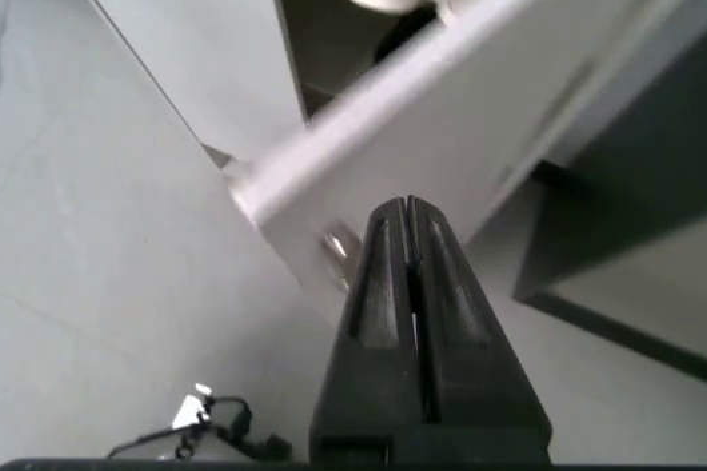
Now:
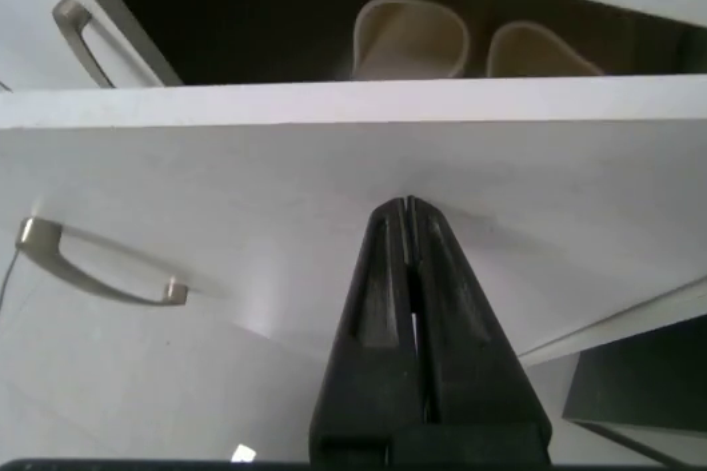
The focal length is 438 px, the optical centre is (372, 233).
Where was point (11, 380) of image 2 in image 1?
out of view
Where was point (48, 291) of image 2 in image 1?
[15, 191]
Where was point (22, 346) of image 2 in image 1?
out of view
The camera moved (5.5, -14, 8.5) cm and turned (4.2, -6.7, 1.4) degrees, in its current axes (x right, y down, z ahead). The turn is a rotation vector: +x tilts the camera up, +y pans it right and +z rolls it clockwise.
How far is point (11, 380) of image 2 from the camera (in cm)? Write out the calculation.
In image 1: out of view, so can't triangulate
Depth by eye ~ 99.8 cm
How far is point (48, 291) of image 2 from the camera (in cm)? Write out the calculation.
In image 1: (15, 191)
Lens distortion: small
With the camera's turn undone = (15, 191) rotated by (-4.2, 6.7, -1.4) degrees = (94, 233)
Disparity in y = 233 - 291 = -58 px
Pixels from centre = 233 - 233 = 0 px
Depth = (focal length * move down - pixels from centre * move ahead) / disparity = (438 * (-14) - 0 * 8.5) / (-58) = (-6132 - 0) / (-58) = -6132 / (-58) = 105.7 cm
